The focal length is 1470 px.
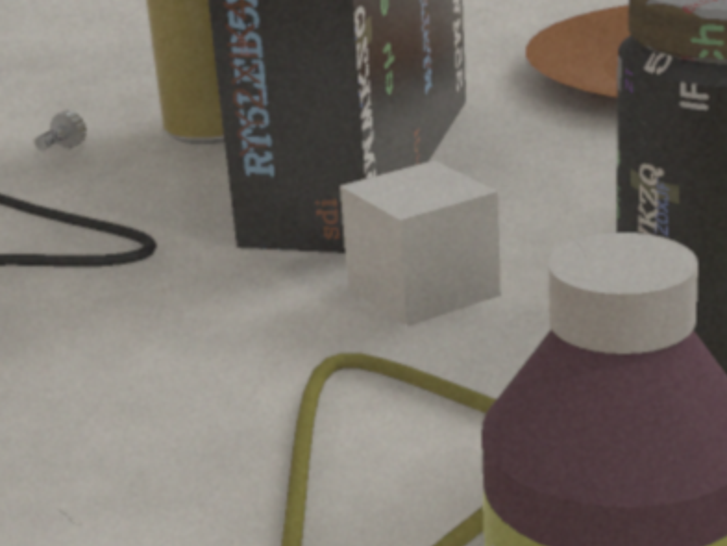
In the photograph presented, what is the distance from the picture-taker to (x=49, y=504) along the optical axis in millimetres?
468

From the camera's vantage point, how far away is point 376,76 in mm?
623

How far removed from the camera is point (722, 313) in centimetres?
42.9

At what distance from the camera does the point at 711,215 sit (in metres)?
0.418

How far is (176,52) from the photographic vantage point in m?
0.751

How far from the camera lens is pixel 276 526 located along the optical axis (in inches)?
17.62

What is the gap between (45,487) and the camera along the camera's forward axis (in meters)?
0.477

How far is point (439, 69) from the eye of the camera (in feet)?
2.423
